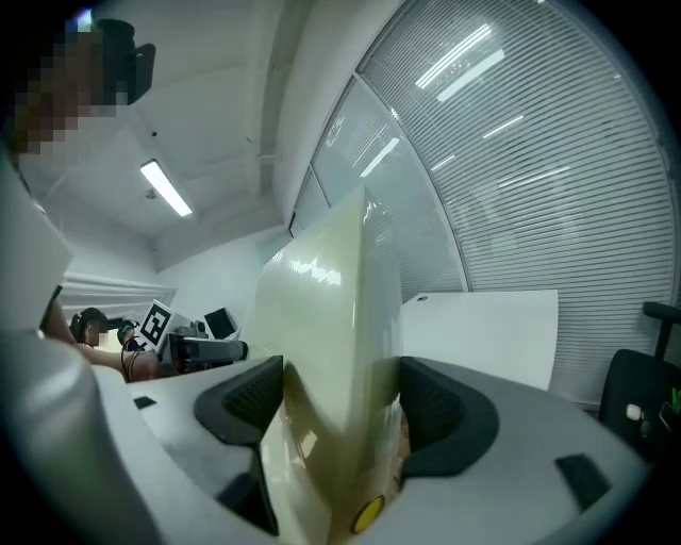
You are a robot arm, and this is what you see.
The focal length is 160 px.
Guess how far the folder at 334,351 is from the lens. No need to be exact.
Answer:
3 inches
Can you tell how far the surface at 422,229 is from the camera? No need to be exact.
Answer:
35 inches
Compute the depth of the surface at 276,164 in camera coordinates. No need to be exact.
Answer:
99 inches
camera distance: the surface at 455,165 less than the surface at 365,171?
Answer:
Yep
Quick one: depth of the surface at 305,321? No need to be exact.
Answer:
4 inches
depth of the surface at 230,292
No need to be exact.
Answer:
106 inches
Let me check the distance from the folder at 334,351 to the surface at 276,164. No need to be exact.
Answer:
135 inches
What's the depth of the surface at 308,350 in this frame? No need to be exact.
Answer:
3 inches
